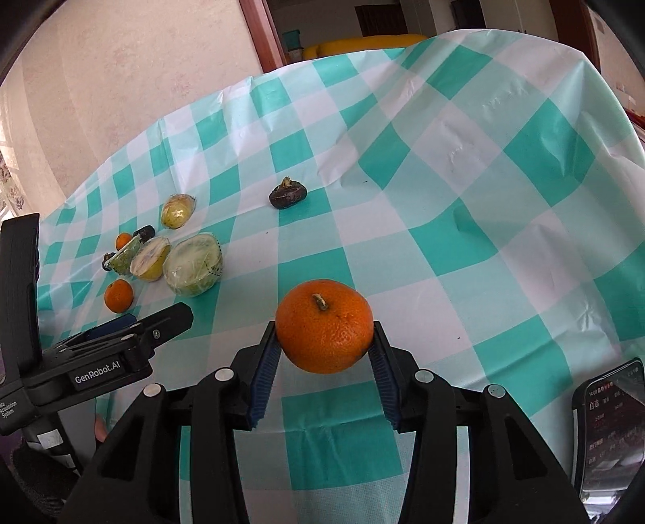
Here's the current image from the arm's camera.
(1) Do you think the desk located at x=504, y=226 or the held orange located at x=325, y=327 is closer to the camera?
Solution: The held orange
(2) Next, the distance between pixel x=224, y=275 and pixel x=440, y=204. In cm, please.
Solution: Approximately 20.4 cm
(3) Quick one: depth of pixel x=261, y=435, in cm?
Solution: Approximately 11.5 cm
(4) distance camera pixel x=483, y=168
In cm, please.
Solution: Approximately 14.6 cm
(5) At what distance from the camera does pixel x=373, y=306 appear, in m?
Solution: Approximately 0.161 m
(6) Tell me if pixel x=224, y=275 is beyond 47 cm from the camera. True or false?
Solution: False
